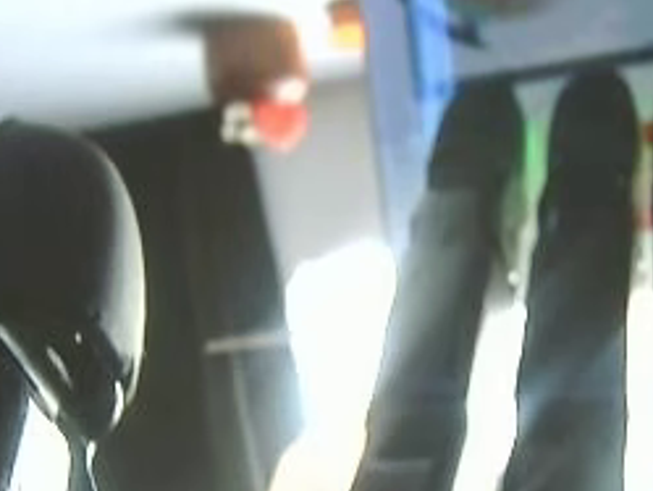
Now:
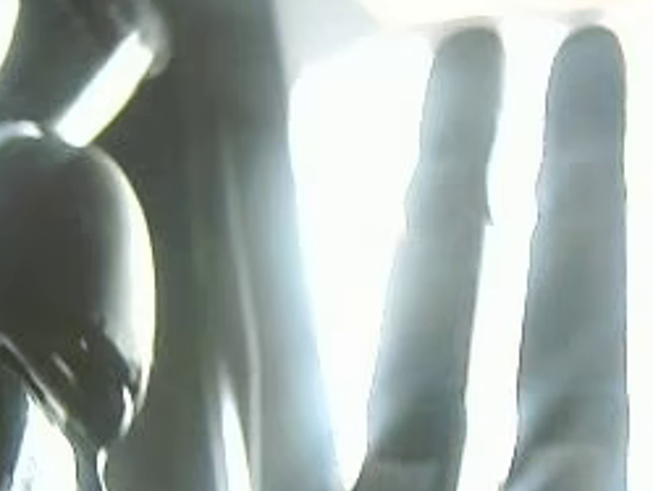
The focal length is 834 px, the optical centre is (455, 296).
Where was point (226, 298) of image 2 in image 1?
[239, 489]
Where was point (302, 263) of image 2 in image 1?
[310, 451]
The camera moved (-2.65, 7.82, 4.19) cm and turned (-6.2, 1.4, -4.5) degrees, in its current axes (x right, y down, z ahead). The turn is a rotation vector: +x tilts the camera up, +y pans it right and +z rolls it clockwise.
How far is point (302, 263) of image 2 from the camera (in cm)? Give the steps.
Match in image 1: (310, 451)
Lens distortion: small
Corrected for the turn = (310, 451) rotated by (6.2, -1.4, 4.5) degrees = (283, 347)
Parallax in y = 347 − 263 = 84 px
Pixels from centre = 347 − 296 = 51 px
Depth = (focal length × move down − pixels from centre × move ahead) / parallax = (834 × 7.82 − 51 × 4.19) / 84 = (6521.88 − 213.69) / 84 = 6308.19 / 84 = 75.1 cm
